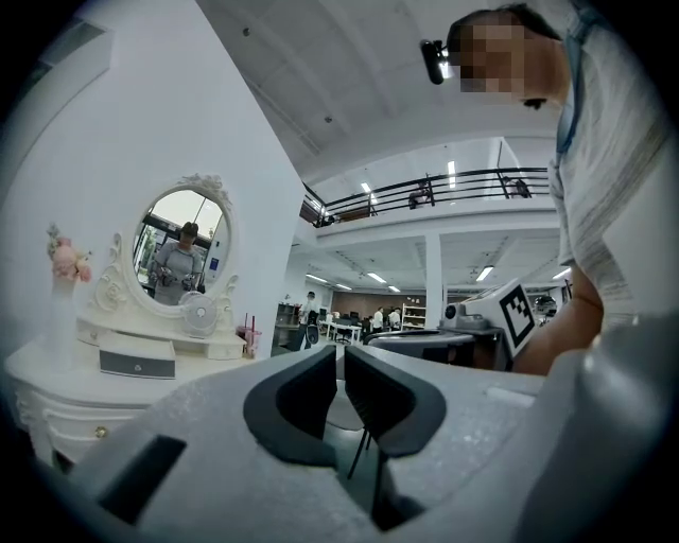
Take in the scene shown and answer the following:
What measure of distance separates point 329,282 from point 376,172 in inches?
145.62

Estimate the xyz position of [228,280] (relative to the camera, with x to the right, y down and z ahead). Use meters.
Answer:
(-0.582, 0.065, 0.738)

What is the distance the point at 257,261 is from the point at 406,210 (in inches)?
102.58

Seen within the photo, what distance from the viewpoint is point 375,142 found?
140.62 inches

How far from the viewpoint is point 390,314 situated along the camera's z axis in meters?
4.942

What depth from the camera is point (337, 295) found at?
540.9cm

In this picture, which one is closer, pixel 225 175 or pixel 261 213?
pixel 225 175

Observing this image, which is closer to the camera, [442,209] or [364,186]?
[442,209]

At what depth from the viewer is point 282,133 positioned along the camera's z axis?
383.1 cm

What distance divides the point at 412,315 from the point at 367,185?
14.747 ft

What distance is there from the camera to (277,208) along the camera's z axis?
3.410 ft

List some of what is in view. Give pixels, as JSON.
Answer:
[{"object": "table", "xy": [41, 392]}]

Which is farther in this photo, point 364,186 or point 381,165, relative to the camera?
point 364,186

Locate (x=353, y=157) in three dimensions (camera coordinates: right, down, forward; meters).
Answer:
(0.385, -3.096, 3.942)

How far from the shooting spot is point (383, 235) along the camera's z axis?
282.3 centimetres

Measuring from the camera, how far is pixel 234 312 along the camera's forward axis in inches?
30.11

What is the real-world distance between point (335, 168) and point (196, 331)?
4.952 meters

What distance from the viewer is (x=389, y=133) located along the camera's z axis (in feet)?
10.788
